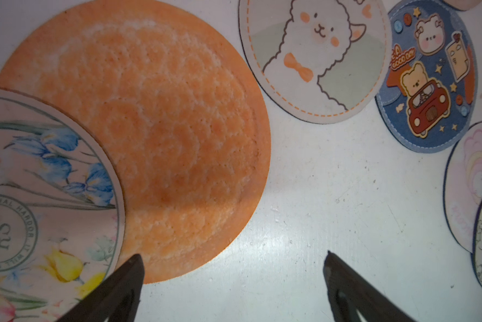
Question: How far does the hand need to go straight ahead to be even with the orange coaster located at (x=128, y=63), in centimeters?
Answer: 10.3 centimeters.

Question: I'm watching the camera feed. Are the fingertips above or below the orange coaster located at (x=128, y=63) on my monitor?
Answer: Below.

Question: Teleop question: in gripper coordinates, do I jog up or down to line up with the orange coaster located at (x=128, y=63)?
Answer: Up.

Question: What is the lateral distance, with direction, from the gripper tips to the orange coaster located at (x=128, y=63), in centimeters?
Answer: 8.3 centimeters left.

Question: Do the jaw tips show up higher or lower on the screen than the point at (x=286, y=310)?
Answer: Higher.

